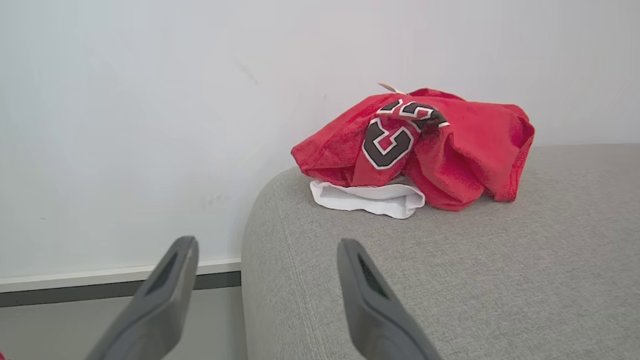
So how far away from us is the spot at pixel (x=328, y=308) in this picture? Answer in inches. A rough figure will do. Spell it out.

ten inches

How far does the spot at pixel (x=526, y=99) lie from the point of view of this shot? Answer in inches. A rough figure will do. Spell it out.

twenty-seven inches

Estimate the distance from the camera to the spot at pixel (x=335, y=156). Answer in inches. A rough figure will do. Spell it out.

fourteen inches

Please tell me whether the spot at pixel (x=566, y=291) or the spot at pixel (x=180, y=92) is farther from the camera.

the spot at pixel (x=180, y=92)

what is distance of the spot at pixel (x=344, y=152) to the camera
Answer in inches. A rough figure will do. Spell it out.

fourteen inches

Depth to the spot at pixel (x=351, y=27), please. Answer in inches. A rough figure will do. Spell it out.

twenty-two inches

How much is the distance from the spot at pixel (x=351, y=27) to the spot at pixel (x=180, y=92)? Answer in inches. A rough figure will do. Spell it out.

eleven inches

